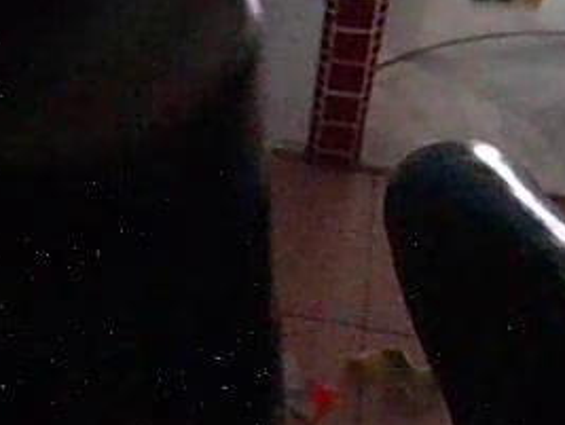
> Of the two, point [422, 180] and point [326, 106], which is closest to the camera?
point [422, 180]
> What's the spatial distance between point [381, 402] and point [367, 37], in inches? Digits only.
17.0
> From this vantage point, how far off is point [305, 11], in inches? Digits only.
41.8
> how far between point [422, 180] and point [305, 11]
Measure in inches. Digits only.
38.9
> Could you check if point [436, 284] is closer to the camera than 6.6 inches?
yes
> Is the distance from the camera to point [358, 91] greater than the distance to point [381, 402]?
yes
